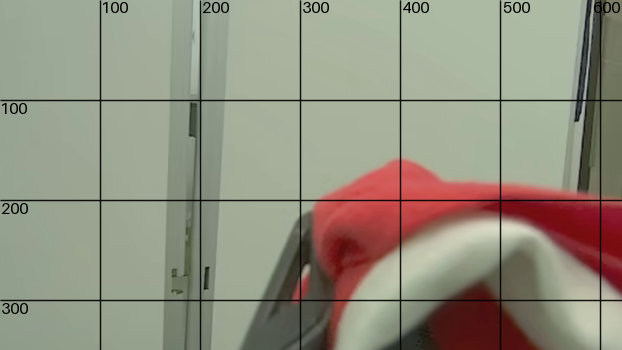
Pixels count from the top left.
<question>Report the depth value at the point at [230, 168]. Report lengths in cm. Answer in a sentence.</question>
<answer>The depth of the point at [230, 168] is 86.1 centimetres.</answer>
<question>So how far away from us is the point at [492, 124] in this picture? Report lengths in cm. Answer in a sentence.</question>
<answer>The distance between the camera and the point at [492, 124] comes out to 122.3 centimetres.</answer>
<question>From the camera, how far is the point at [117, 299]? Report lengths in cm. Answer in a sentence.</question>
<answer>The estimated depth of the point at [117, 299] from the camera is 77.4 centimetres.</answer>
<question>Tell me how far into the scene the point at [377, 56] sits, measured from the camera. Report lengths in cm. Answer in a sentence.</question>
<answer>The picture puts the point at [377, 56] at a depth of 101.5 centimetres.</answer>
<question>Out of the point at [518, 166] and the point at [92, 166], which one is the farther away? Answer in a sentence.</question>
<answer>Checking the point at [518, 166] against the point at [92, 166], the farther from the camera turns out to be the point at [518, 166].</answer>
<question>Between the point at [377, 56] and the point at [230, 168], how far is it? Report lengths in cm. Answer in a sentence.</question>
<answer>The point at [230, 168] and the point at [377, 56] sit about 33.9 centimetres from each other.</answer>
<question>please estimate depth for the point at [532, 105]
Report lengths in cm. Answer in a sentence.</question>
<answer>The depth of the point at [532, 105] is 130.2 centimetres.</answer>
